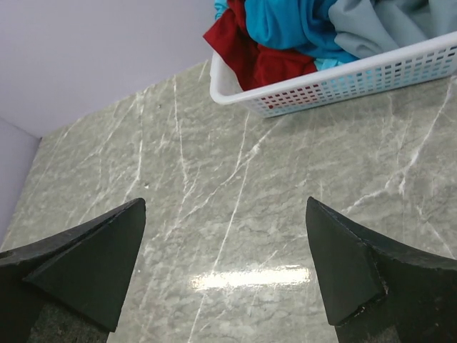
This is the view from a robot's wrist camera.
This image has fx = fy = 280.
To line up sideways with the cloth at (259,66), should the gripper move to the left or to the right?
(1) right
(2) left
1
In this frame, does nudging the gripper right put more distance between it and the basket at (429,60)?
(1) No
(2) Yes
1
